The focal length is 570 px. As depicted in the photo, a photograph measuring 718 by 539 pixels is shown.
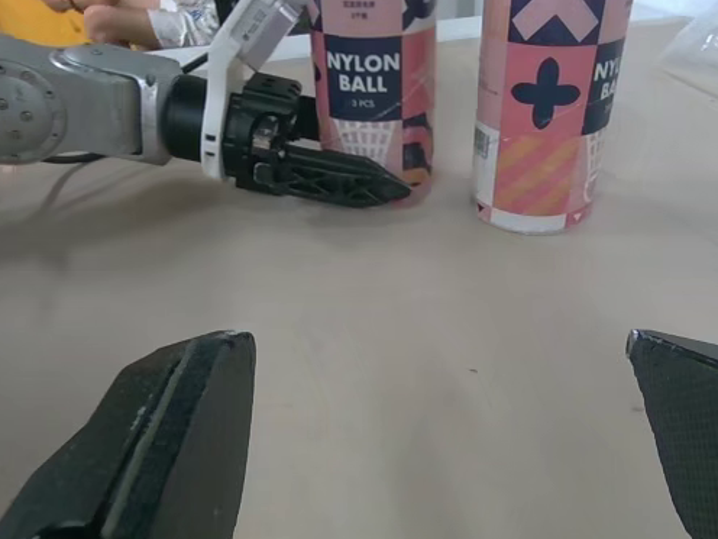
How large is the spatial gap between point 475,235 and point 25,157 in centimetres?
24.3

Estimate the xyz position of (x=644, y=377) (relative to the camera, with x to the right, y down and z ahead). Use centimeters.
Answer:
(4.9, 1.9, 9.4)

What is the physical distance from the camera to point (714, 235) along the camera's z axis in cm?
28.2

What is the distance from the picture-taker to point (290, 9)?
281mm

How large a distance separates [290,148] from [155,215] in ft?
0.290

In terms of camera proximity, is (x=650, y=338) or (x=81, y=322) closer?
(x=650, y=338)

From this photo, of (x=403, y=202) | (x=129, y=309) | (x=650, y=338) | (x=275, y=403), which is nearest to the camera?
(x=650, y=338)

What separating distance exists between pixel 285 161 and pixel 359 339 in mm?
121

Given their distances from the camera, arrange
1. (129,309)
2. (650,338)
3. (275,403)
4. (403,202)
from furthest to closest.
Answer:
(403,202)
(129,309)
(275,403)
(650,338)

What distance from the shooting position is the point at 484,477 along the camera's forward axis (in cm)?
17.3

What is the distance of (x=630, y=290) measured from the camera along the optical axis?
24.9cm

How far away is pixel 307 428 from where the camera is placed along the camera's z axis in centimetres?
19.4

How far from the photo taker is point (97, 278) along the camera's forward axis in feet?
0.918

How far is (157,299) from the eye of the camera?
0.864 ft

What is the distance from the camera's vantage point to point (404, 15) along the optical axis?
27.0cm

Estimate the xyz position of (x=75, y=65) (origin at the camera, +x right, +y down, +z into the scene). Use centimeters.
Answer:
(-14.7, -10.6, 30.7)

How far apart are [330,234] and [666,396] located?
0.752 feet

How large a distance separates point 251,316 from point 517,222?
0.142 meters

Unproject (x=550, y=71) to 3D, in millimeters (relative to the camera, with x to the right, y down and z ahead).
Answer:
(84, -86, 247)

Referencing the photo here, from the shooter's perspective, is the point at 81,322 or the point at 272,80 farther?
the point at 272,80

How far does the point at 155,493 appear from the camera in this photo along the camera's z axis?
57 mm

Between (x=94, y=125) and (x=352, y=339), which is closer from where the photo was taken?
(x=352, y=339)

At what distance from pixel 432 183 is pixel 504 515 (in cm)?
22.3
